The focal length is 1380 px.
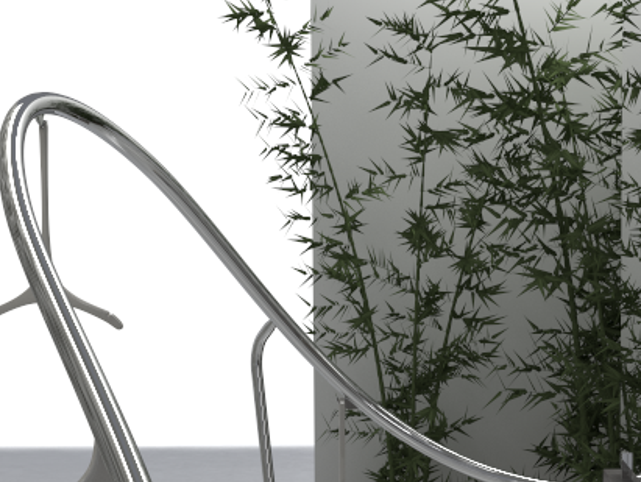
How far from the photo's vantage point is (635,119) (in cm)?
364

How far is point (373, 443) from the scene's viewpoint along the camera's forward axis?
6920mm

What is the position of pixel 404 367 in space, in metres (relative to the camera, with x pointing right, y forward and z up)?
(0.40, 6.53, -0.60)

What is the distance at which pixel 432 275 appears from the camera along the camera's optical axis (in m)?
6.87

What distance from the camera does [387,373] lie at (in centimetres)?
690

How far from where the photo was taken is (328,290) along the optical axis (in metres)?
6.90

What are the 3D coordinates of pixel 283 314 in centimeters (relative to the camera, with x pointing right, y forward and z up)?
(-12, 466, -25)

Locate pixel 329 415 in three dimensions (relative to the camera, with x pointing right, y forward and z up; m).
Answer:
(0.05, 6.92, -0.88)

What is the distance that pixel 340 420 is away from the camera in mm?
4779

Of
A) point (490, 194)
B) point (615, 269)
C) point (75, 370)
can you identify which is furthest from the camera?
point (490, 194)

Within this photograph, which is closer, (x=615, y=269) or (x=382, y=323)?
(x=615, y=269)

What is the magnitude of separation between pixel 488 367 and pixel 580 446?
28.6 inches

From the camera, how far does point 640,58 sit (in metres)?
3.57

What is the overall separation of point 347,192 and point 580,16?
1441 mm

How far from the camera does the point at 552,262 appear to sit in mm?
6836

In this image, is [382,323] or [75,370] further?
[382,323]

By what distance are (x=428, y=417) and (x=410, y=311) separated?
762 millimetres

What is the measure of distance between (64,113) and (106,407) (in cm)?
167

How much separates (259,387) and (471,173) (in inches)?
68.2

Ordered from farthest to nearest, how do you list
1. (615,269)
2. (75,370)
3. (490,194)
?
(490,194), (615,269), (75,370)

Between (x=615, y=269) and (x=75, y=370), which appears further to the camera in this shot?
(x=615, y=269)

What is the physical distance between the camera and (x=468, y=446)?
690 centimetres

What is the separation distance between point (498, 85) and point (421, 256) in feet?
3.04
